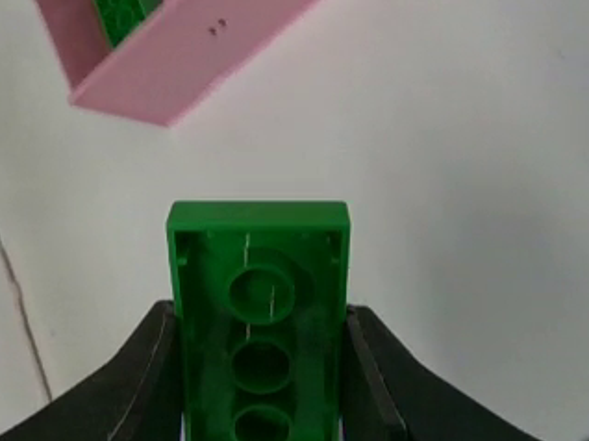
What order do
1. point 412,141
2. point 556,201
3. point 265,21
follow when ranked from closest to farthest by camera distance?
point 556,201
point 412,141
point 265,21

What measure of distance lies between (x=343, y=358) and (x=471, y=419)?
0.183ft

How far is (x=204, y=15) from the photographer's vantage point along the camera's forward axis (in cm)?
34.7

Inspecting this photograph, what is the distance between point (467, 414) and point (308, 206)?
0.053m

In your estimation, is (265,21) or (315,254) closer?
(315,254)

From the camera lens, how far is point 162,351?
0.113 meters

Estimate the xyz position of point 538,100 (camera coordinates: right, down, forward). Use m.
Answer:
(0.105, -0.052, 0.315)

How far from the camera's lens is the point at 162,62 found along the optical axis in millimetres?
365

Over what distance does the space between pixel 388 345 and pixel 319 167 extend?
0.257 meters

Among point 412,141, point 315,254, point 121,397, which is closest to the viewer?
point 121,397

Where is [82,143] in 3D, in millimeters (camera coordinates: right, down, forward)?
(-135, -49, 461)

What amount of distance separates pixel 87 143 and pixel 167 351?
0.368 metres

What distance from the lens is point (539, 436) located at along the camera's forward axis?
1.003ft

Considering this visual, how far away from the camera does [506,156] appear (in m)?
0.320

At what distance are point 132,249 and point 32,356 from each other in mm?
107

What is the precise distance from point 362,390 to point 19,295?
1.372ft

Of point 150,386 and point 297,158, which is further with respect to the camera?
point 297,158

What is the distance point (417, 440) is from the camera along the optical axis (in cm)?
8.0

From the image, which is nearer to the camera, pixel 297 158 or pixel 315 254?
pixel 315 254

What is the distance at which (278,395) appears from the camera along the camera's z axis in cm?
14.5

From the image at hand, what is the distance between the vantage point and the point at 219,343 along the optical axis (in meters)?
0.141

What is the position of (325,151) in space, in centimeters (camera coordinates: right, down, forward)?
(1.5, -3.5, 36.8)

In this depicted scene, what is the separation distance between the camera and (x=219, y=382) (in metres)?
0.144
